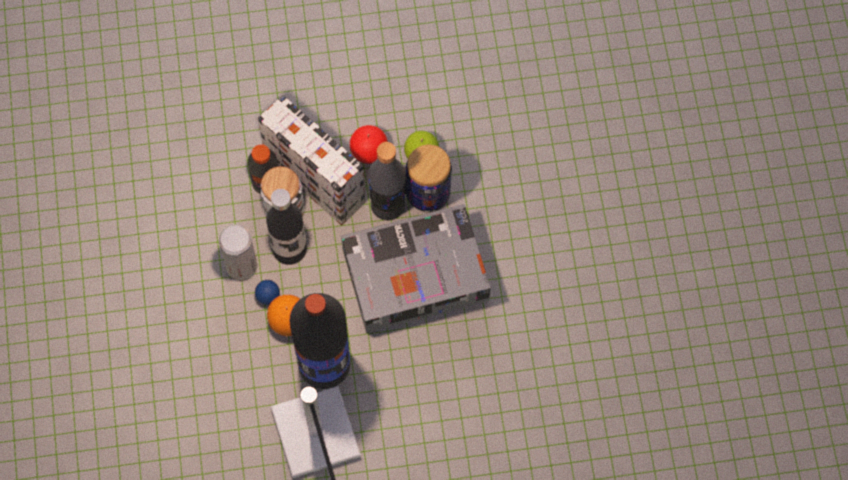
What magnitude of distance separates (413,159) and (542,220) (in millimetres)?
261

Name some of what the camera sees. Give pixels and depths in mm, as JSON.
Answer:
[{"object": "bottle", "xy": [387, 184], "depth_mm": 2907}, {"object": "box", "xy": [314, 159], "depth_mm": 2907}]

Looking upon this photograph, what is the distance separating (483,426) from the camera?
2.920 meters

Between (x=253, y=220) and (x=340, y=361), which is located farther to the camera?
(x=253, y=220)

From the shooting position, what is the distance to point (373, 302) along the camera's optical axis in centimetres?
292.5

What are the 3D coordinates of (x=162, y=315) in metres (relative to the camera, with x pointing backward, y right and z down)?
(-2.983, -0.439, 0.127)

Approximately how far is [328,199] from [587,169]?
0.459 meters

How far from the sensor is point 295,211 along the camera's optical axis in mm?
2873

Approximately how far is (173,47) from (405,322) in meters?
0.660

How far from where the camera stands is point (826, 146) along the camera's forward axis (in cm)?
310.4

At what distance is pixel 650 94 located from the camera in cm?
313.6

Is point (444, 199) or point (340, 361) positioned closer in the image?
point (340, 361)

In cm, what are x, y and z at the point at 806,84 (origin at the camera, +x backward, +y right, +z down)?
(-314.6, 67.7, -27.5)

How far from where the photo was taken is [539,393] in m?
2.941

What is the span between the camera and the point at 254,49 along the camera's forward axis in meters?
3.160

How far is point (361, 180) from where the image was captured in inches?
116.22

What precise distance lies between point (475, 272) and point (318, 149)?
1.081ft
